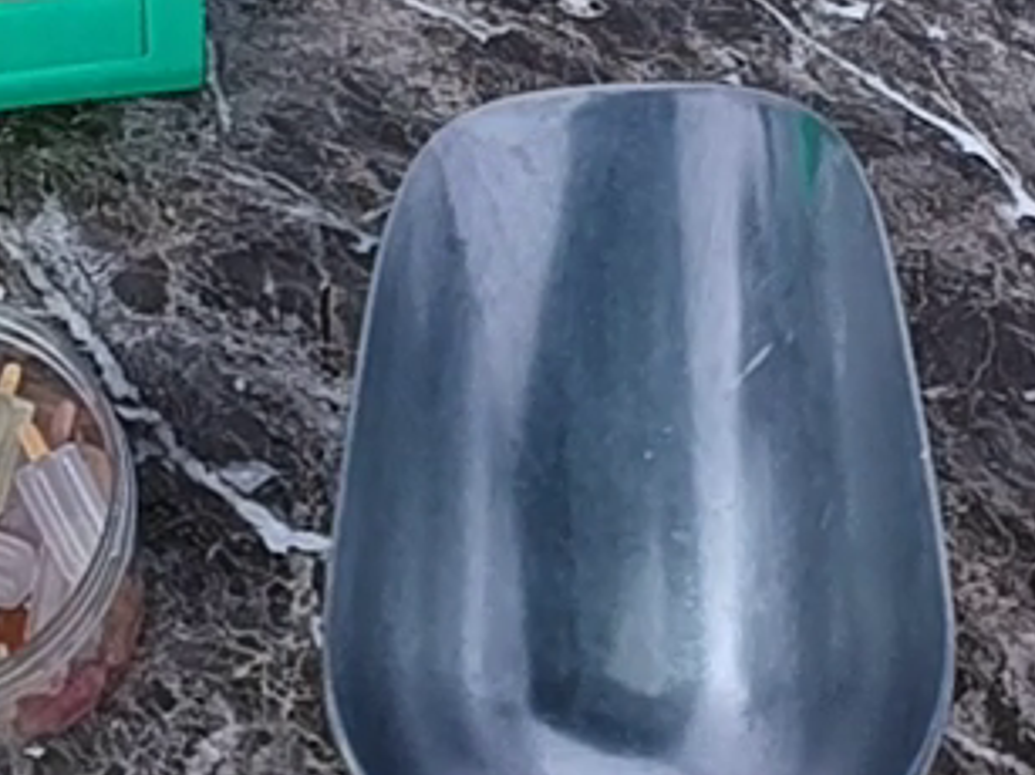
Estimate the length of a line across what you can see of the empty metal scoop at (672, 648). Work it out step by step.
Actual size ≈ 5.5 cm
Edges: (328, 648), (952, 648)
Size in pixels = 952 − 328 = 624 px
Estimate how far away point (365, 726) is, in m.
0.094
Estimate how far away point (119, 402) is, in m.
0.267
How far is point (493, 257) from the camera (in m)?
0.131
